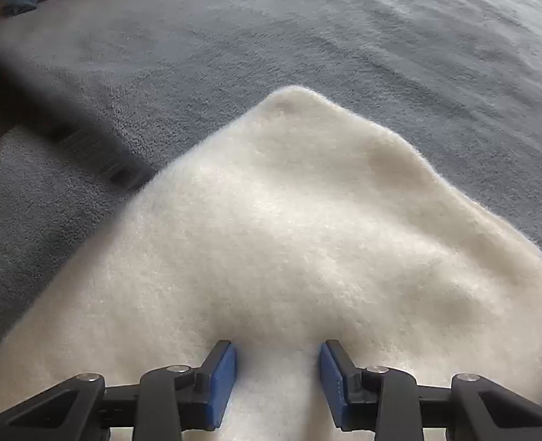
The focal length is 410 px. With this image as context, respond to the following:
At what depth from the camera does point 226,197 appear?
0.204m

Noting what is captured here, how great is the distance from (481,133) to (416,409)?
30.5cm

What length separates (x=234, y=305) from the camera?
6.05 inches

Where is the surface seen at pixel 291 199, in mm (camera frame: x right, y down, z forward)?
(10, -11, 208)

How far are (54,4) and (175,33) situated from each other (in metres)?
0.234

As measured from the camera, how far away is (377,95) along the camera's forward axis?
0.331 meters

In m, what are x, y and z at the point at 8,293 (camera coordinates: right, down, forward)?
(-0.164, 0.042, 0.219)

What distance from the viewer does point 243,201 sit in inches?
7.96

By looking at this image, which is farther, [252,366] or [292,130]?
[292,130]

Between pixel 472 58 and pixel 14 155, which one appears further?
pixel 472 58

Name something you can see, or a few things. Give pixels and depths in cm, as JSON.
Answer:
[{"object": "grey bedspread", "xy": [393, 38], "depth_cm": 39.4}, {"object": "white fleece garment", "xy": [282, 234], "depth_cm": 18.8}]

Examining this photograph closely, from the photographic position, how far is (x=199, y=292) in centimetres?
15.7

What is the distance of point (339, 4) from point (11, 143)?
1.220 ft

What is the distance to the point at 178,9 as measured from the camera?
16.19 inches

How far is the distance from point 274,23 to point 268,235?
0.295 m

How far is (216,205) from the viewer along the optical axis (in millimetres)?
199

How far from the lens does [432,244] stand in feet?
0.628

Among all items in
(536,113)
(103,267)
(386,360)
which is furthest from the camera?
(536,113)
